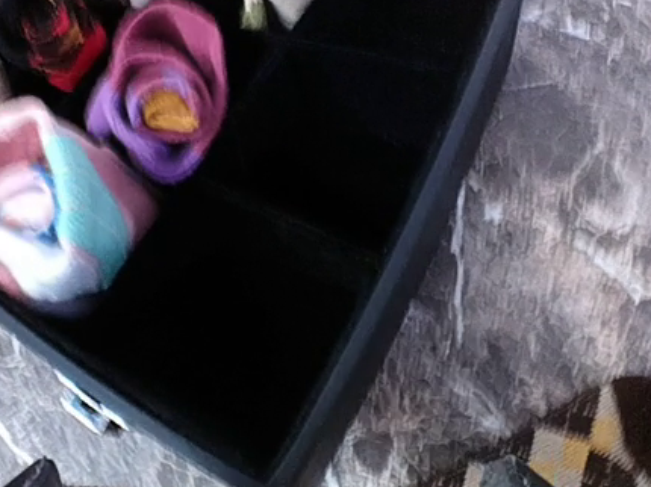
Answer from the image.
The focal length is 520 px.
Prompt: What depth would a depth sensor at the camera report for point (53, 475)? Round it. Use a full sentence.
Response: Point (53, 475) appears at a camera distance of 3 in.

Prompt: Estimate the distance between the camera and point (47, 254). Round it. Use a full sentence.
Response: From the viewpoint of this photo, point (47, 254) is 6 in away.

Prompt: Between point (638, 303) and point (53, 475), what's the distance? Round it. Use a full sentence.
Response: Point (638, 303) and point (53, 475) sit about 9 in from each other.

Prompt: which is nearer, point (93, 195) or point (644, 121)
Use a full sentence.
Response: Comparing point (93, 195) with point (644, 121), the nearer to the camera is point (93, 195).

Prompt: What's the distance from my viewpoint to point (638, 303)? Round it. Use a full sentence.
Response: The scene depth at point (638, 303) is 8 in.

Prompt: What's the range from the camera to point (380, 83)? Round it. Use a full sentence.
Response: Along the camera's viewing axis, point (380, 83) is 8 in out.

